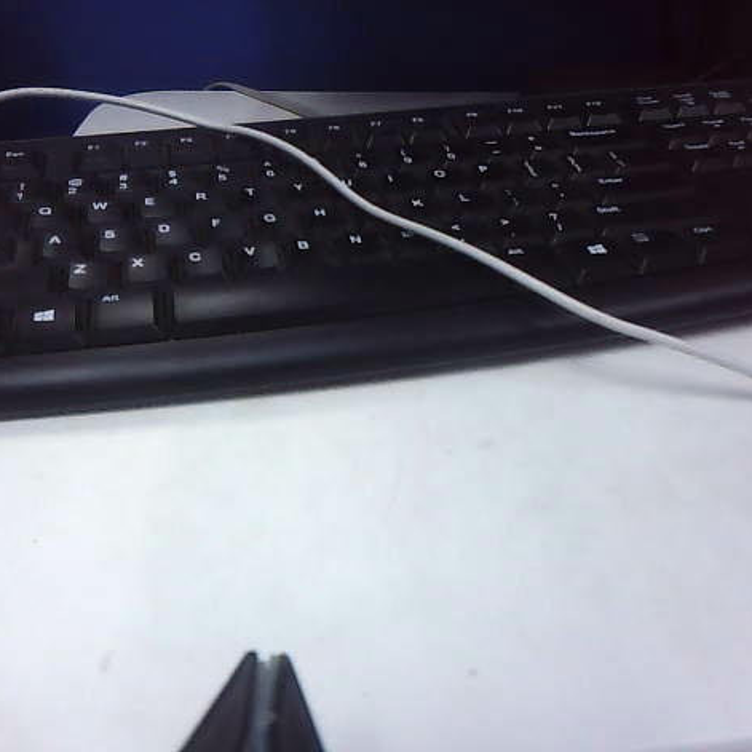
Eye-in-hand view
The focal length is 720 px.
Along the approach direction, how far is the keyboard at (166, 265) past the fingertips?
Approx. 17.0 cm.

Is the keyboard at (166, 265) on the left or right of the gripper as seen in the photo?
Hmm, left.

